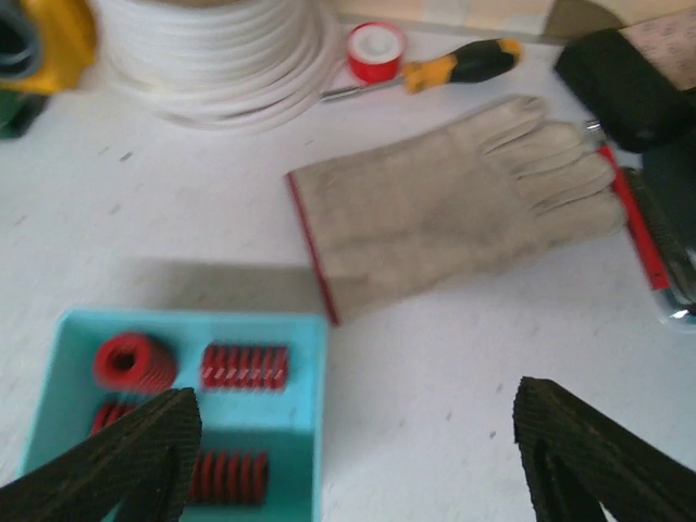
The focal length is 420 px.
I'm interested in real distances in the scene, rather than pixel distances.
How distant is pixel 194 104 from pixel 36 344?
20.7cm

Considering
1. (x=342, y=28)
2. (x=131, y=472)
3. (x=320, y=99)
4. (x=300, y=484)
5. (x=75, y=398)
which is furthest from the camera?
(x=342, y=28)

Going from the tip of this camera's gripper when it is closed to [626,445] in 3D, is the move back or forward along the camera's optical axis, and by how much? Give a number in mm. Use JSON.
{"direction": "back", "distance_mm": 35}

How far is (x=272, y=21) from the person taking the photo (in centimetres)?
29.9

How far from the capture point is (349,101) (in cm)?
37.3

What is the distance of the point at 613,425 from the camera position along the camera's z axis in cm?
6.7

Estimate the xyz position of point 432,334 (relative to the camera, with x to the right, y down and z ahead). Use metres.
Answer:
(0.062, 0.053, 0.299)

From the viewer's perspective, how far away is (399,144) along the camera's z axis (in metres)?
0.348

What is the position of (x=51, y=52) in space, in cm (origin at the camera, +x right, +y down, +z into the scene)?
(-22.6, -15.9, 32.2)

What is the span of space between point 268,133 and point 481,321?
229mm

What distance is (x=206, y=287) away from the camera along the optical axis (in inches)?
12.04

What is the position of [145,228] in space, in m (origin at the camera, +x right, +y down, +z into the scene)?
(-0.153, -0.023, 0.321)

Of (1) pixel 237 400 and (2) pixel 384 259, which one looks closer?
(1) pixel 237 400

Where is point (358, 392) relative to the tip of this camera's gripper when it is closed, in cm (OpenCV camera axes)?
(0.8, 5.6, 18.7)

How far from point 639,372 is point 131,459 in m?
0.334

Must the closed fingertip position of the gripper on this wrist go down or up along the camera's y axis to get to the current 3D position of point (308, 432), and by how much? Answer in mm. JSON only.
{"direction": "down", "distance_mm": 78}

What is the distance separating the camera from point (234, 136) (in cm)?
35.4

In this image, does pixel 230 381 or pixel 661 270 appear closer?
pixel 230 381

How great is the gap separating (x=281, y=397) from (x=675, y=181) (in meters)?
0.361

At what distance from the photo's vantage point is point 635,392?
289 mm

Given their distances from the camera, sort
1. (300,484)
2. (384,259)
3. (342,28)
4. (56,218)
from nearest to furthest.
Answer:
(300,484)
(384,259)
(56,218)
(342,28)

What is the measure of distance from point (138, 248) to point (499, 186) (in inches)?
10.88

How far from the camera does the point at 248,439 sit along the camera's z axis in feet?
0.876

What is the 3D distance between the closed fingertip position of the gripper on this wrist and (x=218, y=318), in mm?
150

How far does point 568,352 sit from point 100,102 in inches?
16.82

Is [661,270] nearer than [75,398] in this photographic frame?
No

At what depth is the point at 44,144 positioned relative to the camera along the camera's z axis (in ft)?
1.134
